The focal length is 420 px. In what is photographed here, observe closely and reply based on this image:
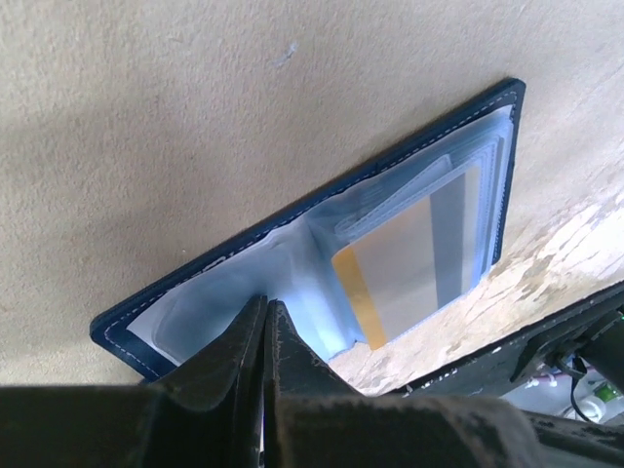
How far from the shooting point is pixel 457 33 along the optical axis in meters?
0.119

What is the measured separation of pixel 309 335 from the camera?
0.175 metres

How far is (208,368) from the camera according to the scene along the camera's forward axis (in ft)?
0.272

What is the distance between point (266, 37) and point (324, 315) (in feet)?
0.363

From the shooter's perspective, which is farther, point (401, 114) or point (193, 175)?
point (401, 114)

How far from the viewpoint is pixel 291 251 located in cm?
14.0

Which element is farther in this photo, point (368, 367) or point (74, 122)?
point (368, 367)

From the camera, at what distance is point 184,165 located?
0.338ft

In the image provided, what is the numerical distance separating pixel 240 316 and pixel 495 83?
11.0 cm

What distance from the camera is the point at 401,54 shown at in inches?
4.47

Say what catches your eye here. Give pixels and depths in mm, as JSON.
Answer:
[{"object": "holder", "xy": [493, 127], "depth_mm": 141}]

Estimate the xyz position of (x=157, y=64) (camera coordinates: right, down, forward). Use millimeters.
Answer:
(-32, -35, 85)

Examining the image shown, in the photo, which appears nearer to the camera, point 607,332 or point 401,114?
point 401,114

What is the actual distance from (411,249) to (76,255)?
0.107 metres

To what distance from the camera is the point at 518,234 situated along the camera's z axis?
0.734ft

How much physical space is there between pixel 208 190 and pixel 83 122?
0.115 ft

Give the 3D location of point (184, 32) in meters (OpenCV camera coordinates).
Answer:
(-0.026, -0.041, 0.084)

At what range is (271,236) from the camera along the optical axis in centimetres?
13.3
